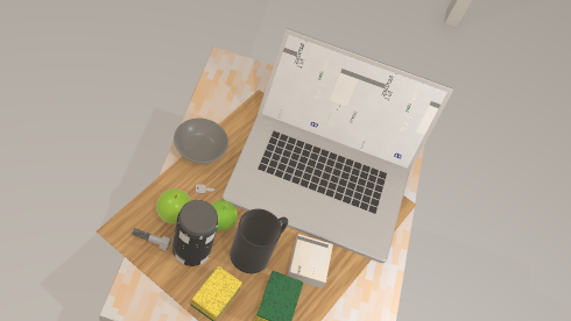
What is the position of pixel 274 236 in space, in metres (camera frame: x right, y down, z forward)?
(-0.021, 0.145, 1.344)

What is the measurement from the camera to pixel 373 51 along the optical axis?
279.7 centimetres

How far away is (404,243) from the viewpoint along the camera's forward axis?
4.866 ft

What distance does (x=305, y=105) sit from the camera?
153.4cm

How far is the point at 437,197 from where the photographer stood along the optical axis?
2464mm

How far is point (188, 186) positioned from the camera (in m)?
1.446

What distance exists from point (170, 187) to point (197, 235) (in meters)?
0.220

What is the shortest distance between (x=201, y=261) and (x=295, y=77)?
44.4cm

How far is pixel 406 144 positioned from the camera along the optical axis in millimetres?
1537

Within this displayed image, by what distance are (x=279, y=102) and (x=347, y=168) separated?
0.205 meters

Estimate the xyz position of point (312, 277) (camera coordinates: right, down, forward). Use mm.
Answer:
(52, 225, 1358)

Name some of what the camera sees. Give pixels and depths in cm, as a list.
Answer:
- sponge [216,293]: 129.4 cm
- mug [260,234]: 138.6 cm
- bolt [153,239]: 134.0 cm
- bowl [201,141]: 151.2 cm

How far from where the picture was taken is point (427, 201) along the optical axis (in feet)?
8.016

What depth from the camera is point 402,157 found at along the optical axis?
1.555m
